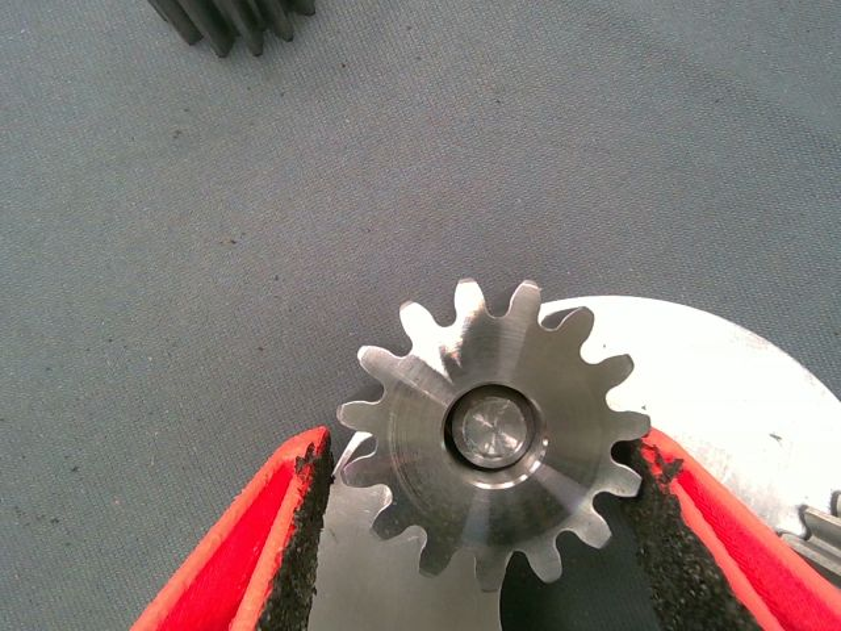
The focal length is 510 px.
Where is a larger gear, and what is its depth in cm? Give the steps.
Pixel: (494, 427)
Endpoints: (462, 549), (533, 283)
Span in the image = sqrt((533 - 462)^2 + (549 - 283)^2) = 275 px
Physical span ≈ 4.4 cm
Distance = focal length * physical span / span in the image = 510 * 4.4 / 275 = 8.2 cm
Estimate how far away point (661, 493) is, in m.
0.077
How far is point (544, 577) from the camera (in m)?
0.080
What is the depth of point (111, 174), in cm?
11.9
